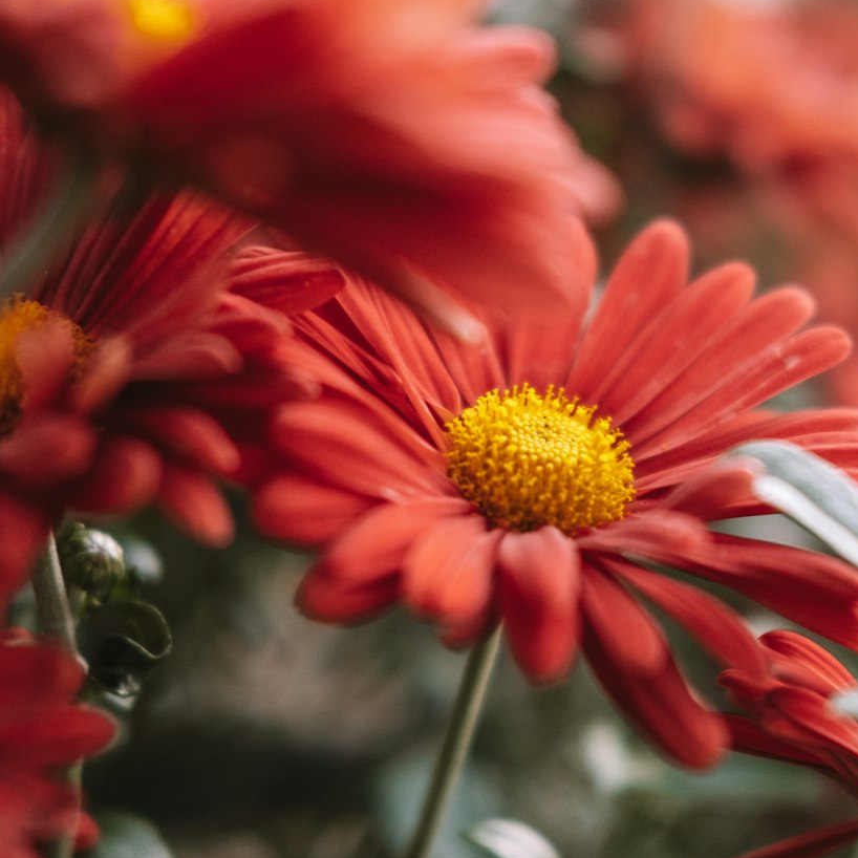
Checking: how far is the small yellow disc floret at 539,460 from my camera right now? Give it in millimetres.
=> approx. 197 millimetres
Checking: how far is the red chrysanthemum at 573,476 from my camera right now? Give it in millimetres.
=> approx. 199 millimetres
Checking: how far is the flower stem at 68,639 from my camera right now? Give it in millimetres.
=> approx. 176 millimetres
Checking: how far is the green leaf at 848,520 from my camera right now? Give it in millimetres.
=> approx. 172 millimetres
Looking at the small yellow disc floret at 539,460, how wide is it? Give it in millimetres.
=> approx. 18 millimetres
